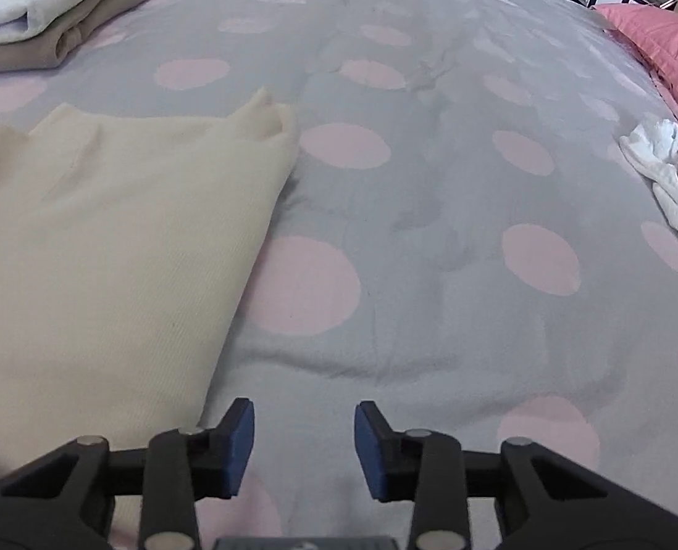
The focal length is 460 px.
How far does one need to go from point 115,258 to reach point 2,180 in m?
0.113

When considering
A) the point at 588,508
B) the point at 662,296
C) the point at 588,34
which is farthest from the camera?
the point at 588,34

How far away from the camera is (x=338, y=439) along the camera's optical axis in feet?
0.690

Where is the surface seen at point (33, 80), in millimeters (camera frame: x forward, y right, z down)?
(369, -309, -208)

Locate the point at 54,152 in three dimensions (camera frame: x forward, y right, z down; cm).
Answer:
(25.4, -18.4, -8.3)

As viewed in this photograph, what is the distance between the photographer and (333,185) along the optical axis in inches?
12.80

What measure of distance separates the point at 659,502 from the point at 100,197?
0.384m

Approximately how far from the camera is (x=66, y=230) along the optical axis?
214mm

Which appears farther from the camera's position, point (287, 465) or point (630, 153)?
point (630, 153)

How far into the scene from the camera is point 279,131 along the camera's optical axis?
0.303 meters

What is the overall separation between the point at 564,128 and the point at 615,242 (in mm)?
196

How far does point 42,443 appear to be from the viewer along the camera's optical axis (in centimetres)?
14.7

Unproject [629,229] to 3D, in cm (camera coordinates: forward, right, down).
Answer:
(38.1, 28.0, -4.8)

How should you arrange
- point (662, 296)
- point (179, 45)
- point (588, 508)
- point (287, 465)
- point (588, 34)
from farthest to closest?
point (588, 34) → point (179, 45) → point (662, 296) → point (287, 465) → point (588, 508)

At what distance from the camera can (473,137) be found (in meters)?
0.417

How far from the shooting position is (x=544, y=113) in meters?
0.502

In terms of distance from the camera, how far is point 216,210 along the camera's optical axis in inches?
9.61

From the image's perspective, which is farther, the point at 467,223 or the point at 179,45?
the point at 179,45

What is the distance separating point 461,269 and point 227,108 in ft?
0.769

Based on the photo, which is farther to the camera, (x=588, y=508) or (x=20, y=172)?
(x=20, y=172)

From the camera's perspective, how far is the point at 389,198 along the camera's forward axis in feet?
1.080

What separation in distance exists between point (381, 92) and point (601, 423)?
0.355 meters

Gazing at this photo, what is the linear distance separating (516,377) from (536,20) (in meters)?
0.952
